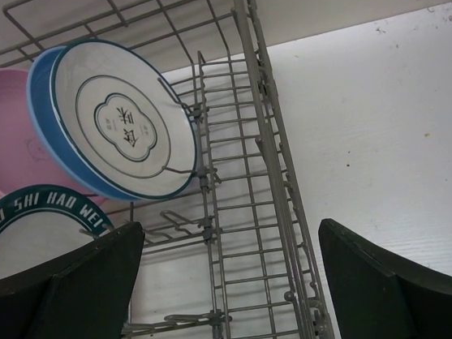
**Question:** Lateral offset, tool tip to the pink plate at <13, 119>? Use a full sentence.
**Answer:** The left/right displacement of the pink plate at <13, 119> relative to the tool tip is 248 mm to the left.

**Question:** The blue-rimmed white plate at <114, 122>: still ahead of the fingertips after they advance 410 mm in the direction they face?
**Answer:** no

**Question:** In order to align with the blue-rimmed white plate at <114, 122>, should the arm translate left or right? Use a full sentence.
**Answer:** The side of the gripper that the blue-rimmed white plate at <114, 122> is on is the left.

**Question:** Which side of the fingers is the teal-lettered plate at <29, 224> on, and how far over? Use a full sentence.
**Answer:** The left/right gap between the gripper fingers and the teal-lettered plate at <29, 224> measures 196 mm to the left.

**Question:** Forward distance along the gripper's axis, fingertips to the pink plate at <13, 119>? Use a full sentence.
**Answer:** Counting only the direction the gripper points, the pink plate at <13, 119> is ahead of the jaw tips by 203 mm.

**Question:** How far back from the lens is the teal-lettered plate at <29, 224>? Use a full sentence.
**Answer:** Relative to the camera, the teal-lettered plate at <29, 224> sits at a depth of 301 mm.

